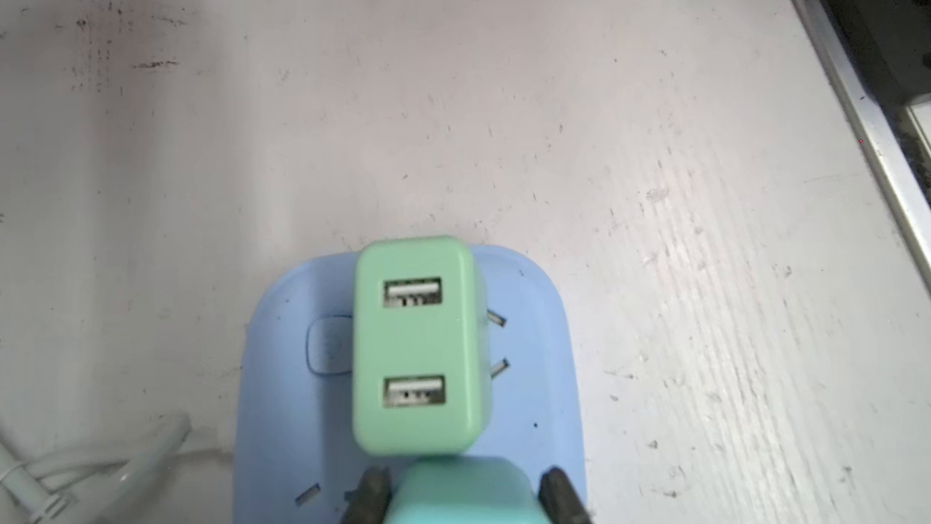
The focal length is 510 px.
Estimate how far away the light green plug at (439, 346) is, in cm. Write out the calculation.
Real size ≈ 2.7 cm
Opposite edges: (353, 346), (487, 346)
Apparent size = 487 - 353 = 134 px
Depth = focal length * real size / apparent size = 510 * 2.7 / 134 = 10.3 cm
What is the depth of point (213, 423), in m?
0.17
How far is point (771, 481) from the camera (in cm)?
15.5
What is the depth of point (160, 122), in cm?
20.9
